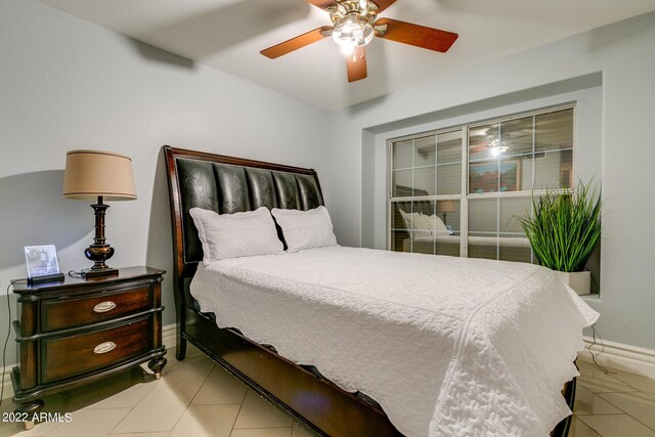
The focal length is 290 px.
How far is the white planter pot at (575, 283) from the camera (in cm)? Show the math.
Opposite edges: (557, 273), (590, 273)
Physical size ~ 25.5 cm
Size in pixels = 590 - 557 = 33 px
Distance from the camera = focal length * physical size / size in pixels = 290 * 25.5 / 33 = 224.1 cm
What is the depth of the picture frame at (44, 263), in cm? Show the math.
Opposite edges: (25, 262), (58, 258)
Physical size ~ 18.9 cm
Size in pixels = sqrt((58 - 25)**2 + (262 - 258)**2) = 33 px
Distance from the camera = focal length * physical size / size in pixels = 290 * 18.9 / 33 = 166.1 cm
